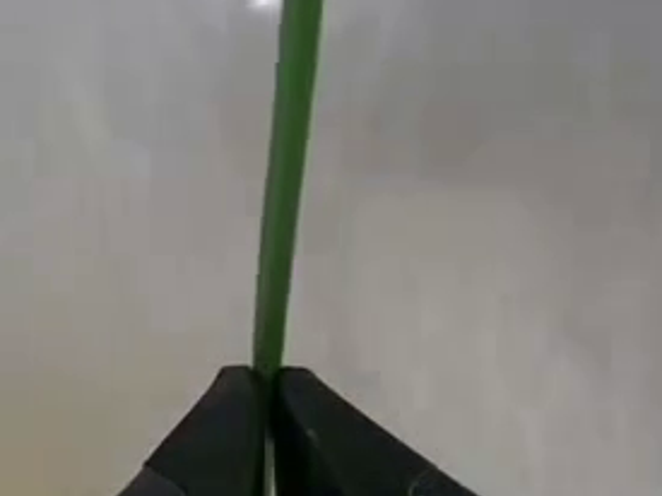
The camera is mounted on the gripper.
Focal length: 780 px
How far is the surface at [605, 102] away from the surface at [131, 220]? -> Roughly 3.9 in.
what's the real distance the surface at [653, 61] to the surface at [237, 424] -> Roughly 4.1 in.
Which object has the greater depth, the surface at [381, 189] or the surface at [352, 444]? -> The surface at [381, 189].
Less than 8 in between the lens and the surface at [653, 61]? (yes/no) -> Yes.
